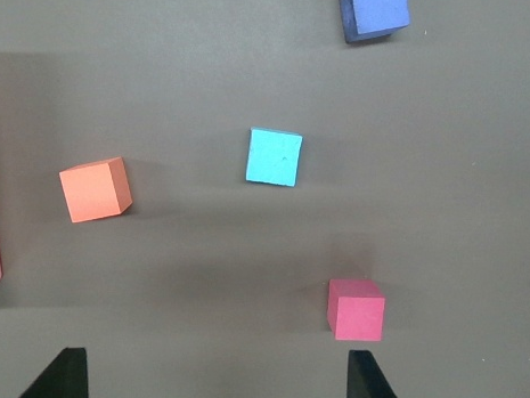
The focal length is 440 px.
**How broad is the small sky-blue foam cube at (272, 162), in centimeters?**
6 centimetres

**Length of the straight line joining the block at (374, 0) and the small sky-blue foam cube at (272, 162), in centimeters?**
21 centimetres

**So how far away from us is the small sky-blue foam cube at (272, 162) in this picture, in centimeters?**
51 centimetres

